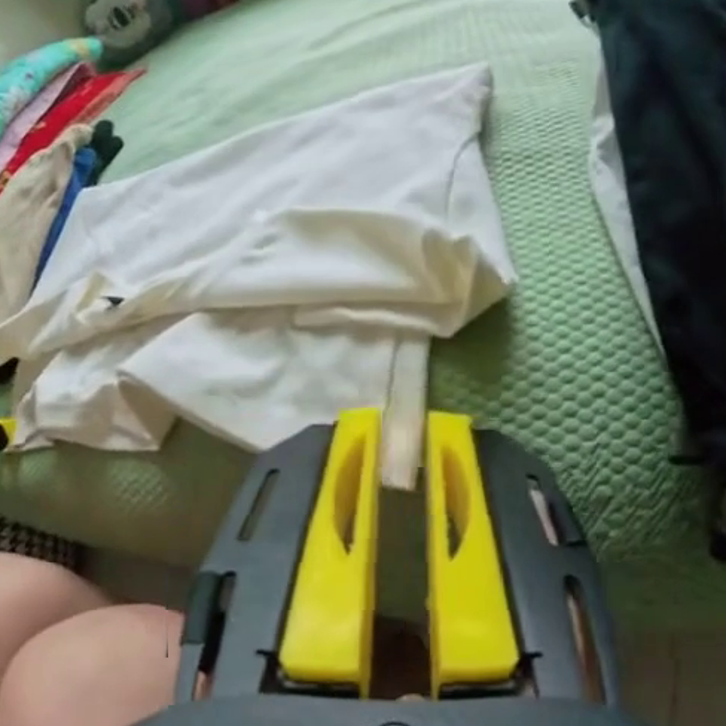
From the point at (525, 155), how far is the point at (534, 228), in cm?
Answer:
6.2 cm
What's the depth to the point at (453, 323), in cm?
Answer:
17.0 cm
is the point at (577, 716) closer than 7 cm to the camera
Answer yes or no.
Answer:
yes
